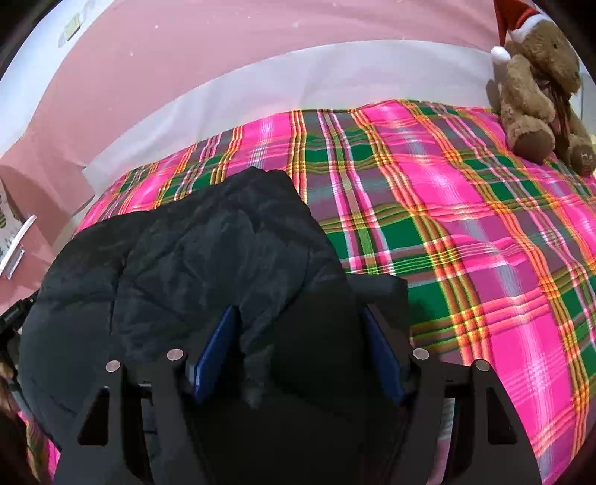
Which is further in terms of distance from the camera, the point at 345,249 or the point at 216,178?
the point at 216,178

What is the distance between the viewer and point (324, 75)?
0.410m

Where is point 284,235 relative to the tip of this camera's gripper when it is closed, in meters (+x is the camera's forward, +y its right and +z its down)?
(0.012, -0.008, -0.046)

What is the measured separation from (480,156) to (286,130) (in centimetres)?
38.0

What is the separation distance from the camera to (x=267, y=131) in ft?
1.477

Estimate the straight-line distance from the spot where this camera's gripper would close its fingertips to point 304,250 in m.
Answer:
0.037

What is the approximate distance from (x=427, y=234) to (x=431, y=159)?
6.60 inches

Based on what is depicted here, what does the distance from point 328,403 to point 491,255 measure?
0.672 feet

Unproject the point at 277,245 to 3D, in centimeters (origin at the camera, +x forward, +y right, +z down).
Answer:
(13.7, -1.1, -0.3)

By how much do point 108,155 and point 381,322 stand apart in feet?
2.951

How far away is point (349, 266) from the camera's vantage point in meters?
0.204

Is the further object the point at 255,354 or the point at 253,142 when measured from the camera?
the point at 253,142

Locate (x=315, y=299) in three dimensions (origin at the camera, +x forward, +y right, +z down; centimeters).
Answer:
(11.7, 1.0, 2.5)

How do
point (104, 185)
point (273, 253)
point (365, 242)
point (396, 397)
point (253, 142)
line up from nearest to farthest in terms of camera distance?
point (396, 397)
point (273, 253)
point (365, 242)
point (253, 142)
point (104, 185)

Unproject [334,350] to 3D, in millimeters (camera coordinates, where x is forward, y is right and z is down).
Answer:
(99, 18, 47)

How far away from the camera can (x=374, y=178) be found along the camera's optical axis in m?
0.279

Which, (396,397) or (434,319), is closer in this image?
(396,397)

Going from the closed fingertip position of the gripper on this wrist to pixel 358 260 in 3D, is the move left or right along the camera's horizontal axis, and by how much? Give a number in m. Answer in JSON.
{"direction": "right", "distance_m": 0.057}

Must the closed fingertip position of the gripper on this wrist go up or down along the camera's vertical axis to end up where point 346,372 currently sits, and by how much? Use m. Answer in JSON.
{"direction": "down", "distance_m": 0.019}

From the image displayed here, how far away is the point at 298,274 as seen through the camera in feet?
0.409

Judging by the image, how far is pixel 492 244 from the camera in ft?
0.567

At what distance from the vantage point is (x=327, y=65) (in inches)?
15.34

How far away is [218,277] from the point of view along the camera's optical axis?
14.0 cm

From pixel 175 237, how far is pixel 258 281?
0.292ft

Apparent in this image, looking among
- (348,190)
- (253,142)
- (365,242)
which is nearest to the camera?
(365,242)

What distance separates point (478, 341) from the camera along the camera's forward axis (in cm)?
12.3

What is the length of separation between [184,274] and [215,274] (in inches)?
1.03
